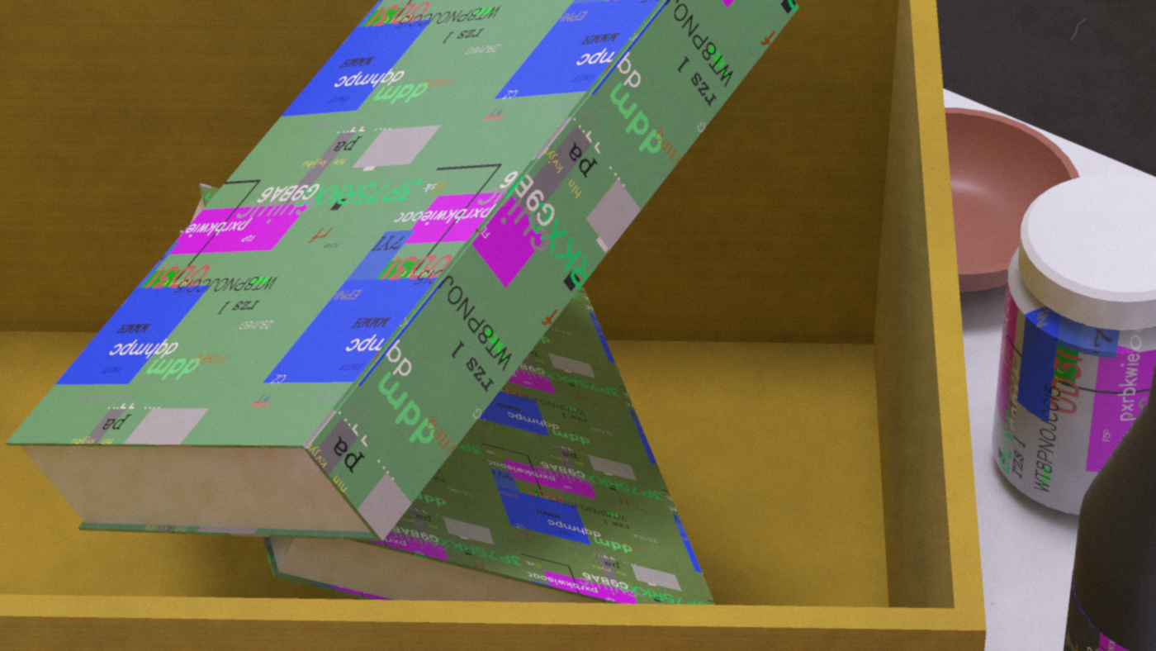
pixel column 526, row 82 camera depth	1.27 m
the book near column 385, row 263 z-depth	1.23 m
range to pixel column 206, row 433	1.22 m
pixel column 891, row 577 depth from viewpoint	1.41 m
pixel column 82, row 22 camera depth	1.42 m
